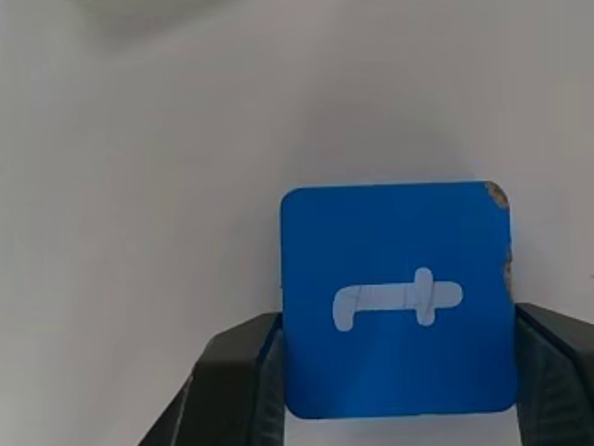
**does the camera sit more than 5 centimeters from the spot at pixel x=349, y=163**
yes

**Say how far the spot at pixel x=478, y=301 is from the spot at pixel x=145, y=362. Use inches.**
about 2.0 inches

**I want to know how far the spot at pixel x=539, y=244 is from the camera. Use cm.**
about 10.5 centimeters

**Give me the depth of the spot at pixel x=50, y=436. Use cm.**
about 10.9 centimeters

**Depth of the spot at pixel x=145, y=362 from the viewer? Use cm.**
about 10.8 centimeters

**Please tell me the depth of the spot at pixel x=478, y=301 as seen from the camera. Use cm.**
about 9.1 centimeters

